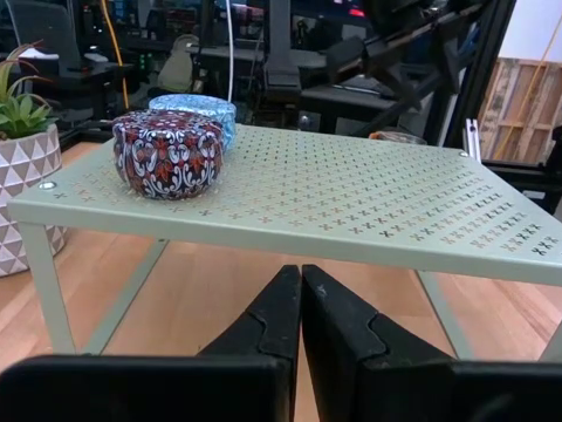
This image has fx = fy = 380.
Is it the case that the point at <210, 218> is closer to the camera than the point at <64, 277>?
1. Yes
2. No
=> 1
Can you tell me whether the point at <83, 203> or the point at <136, 62> is closer to the camera?
1. the point at <83, 203>
2. the point at <136, 62>
=> 1
Is the point at <104, 74> farther from the camera than the point at <328, 109>, or is it the other way around?
1. the point at <104, 74>
2. the point at <328, 109>
=> 1
